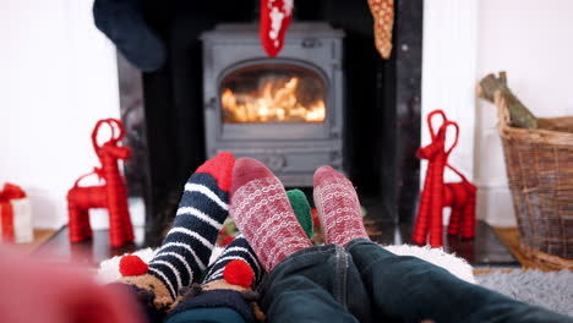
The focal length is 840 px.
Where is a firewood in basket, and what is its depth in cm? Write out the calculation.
Position in the image: (509, 100)
Edge pixels: (484, 77), (535, 127)
Span in pixels = sqrt((535 - 484)^2 + (127 - 77)^2) = 71 px
Physical span ≈ 21.3 cm
Distance from the camera = focal length * physical span / span in pixels = 840 * 21.3 / 71 = 252.0 cm
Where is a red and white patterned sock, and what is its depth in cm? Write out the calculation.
Position in the image: (265, 213)
Edge pixels: (240, 159), (284, 257)
Span in pixels = sqrt((284 - 240)^2 + (257 - 159)^2) = 107 px
Physical span ≈ 24.0 cm
Distance from the camera = focal length * physical span / span in pixels = 840 * 24.0 / 107 = 188.4 cm
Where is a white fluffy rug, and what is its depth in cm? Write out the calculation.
Position in the image: (403, 248)
Edge pixels: (102, 263), (462, 259)
Span in pixels = sqrt((462 - 102)^2 + (263 - 259)^2) = 360 px
Physical span ≈ 82.0 cm
Distance from the camera = focal length * physical span / span in pixels = 840 * 82.0 / 360 = 191.3 cm
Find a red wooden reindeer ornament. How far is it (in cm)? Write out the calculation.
Position in the image: (443, 191)
Edge pixels: (440, 110), (442, 244)
Span in pixels = sqrt((442 - 440)^2 + (244 - 110)^2) = 134 px
Physical span ≈ 40.5 cm
Distance from the camera = focal length * physical span / span in pixels = 840 * 40.5 / 134 = 253.9 cm
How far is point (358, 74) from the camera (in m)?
3.185
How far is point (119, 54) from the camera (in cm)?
265.8
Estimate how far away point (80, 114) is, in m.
2.711
